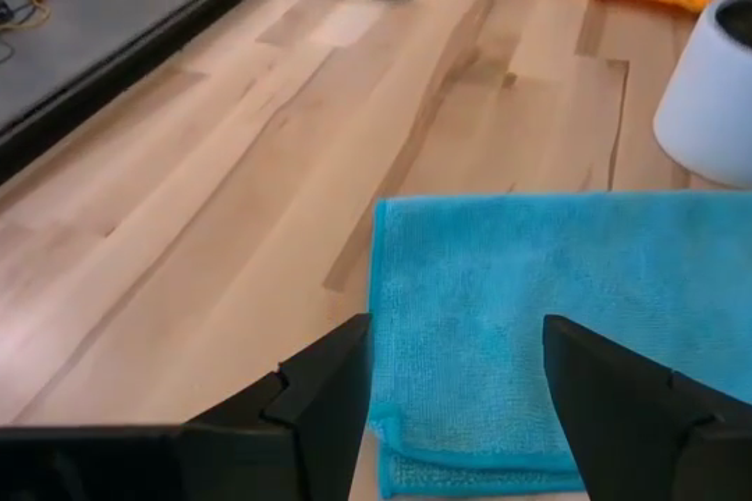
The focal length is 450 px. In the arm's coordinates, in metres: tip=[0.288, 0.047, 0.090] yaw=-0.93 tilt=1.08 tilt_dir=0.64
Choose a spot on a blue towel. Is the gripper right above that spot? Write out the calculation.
Blue towel: pixel (709, 277)
Spot straight below the gripper: (445, 452)
Error right in the image: about 0.131 m
Error up in the image: about 0.079 m
Image right, in the arm's axes = (cos(yaw), sin(yaw)) = (cos(-0.93), sin(-0.93)) = (0.598, -0.802)
Image up, in the arm's axes = (-sin(yaw), cos(yaw)) = (0.802, 0.598)
Move = error right * image right + error up * image up = 0.131 * (0.598, -0.802) + 0.079 * (0.802, 0.598) = (0.142, -0.058) m
Target = tip + move = (0.288, 0.047) + (0.142, -0.058) = (0.430, -0.011) m
Distance to move = sqrt(0.142^2 + (-0.058)^2) = 0.153 m
Lined up (within 0.02 m)? 0.153 >= 0.02, so no
